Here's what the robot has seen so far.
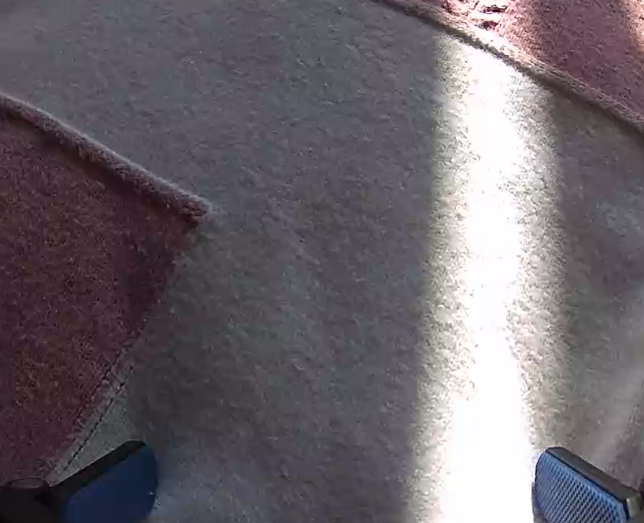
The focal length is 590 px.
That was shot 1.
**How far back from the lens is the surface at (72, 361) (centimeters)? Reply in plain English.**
The distance between the lens and the surface at (72, 361) is 15.2 cm.

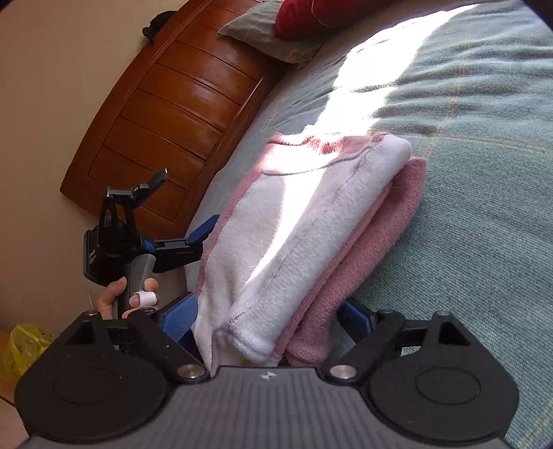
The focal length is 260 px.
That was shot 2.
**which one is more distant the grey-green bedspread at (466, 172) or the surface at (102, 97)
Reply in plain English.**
Seen from the camera, of the grey-green bedspread at (466, 172) and the surface at (102, 97) the further one is the surface at (102, 97).

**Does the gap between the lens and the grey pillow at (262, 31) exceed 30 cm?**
yes

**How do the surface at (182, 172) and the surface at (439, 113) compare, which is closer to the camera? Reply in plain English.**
Out of the surface at (182, 172) and the surface at (439, 113), closest to the camera is the surface at (439, 113).

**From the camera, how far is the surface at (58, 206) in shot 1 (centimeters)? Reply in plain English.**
The surface at (58, 206) in shot 1 is at a depth of 17.0 cm.

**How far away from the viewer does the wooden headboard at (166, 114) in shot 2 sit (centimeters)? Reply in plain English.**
The scene depth at the wooden headboard at (166, 114) in shot 2 is 78.4 cm.

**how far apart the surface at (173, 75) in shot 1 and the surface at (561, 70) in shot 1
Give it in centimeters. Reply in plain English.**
Going straight from the surface at (173, 75) in shot 1 to the surface at (561, 70) in shot 1 covers 13.4 cm.

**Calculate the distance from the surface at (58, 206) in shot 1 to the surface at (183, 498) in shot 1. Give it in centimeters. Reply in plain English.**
In the real scene, the surface at (58, 206) in shot 1 and the surface at (183, 498) in shot 1 are separated by 9.6 cm, point to point.

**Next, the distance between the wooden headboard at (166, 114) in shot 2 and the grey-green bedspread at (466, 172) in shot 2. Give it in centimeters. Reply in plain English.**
Going straight from the wooden headboard at (166, 114) in shot 2 to the grey-green bedspread at (466, 172) in shot 2 covers 90.8 cm.

